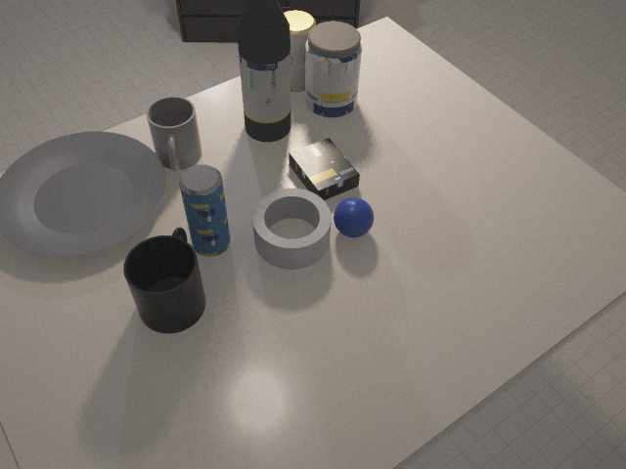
The mug @ 164,274 is at a depth of 81.7 centimetres.
Out of the box @ 324,169 and the spot at pixel 218,424, closest to the camera is the spot at pixel 218,424.
The direct distance between the mug @ 164,274 and the can @ 205,209 works out to 11.3 centimetres.
The image puts the spot at pixel 280,191 at a depth of 86.9 centimetres.
From the lens, the can @ 205,209 is about 77.2 centimetres away.
In this image, the spot at pixel 205,81 is behind the spot at pixel 539,303 by roughly 132.0 centimetres.
From the lens, the spot at pixel 112,202 is about 90.6 centimetres away.
